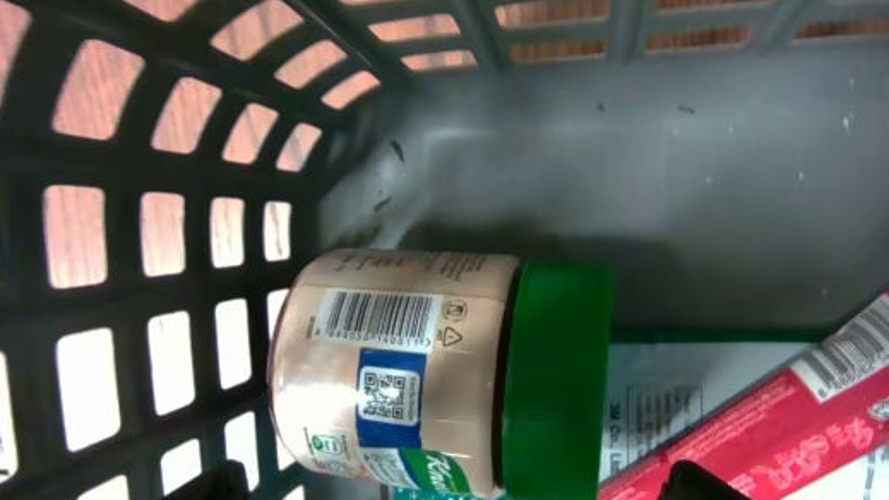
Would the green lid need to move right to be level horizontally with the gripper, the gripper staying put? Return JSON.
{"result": false}
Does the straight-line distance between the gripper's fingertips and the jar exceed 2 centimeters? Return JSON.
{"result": true}
